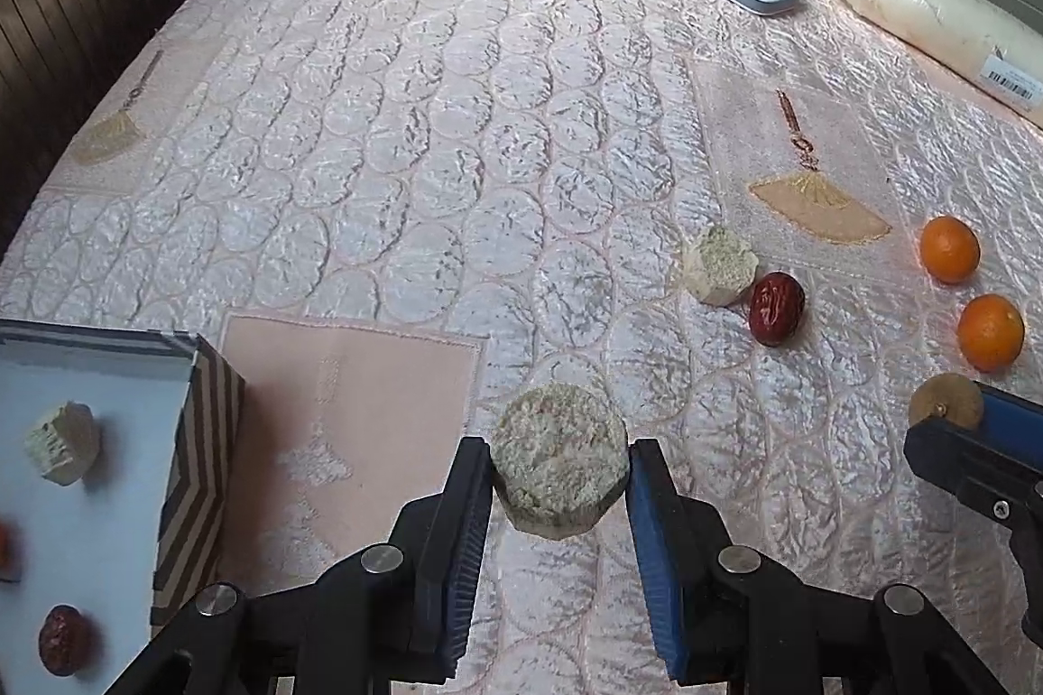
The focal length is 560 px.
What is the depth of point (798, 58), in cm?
29.6
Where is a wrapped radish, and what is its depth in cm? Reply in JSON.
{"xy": [982, 56], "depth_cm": 28.3}
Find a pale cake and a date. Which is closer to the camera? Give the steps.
Pale cake: at (560, 470), depth: about 11.3 cm
Date: at (775, 309), depth: about 18.9 cm
Compare the depths: 11.3 < 18.9
Answer: pale cake
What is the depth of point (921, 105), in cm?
29.1
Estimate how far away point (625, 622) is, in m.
0.151
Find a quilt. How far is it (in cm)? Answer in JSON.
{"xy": [399, 169], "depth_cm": 22.6}
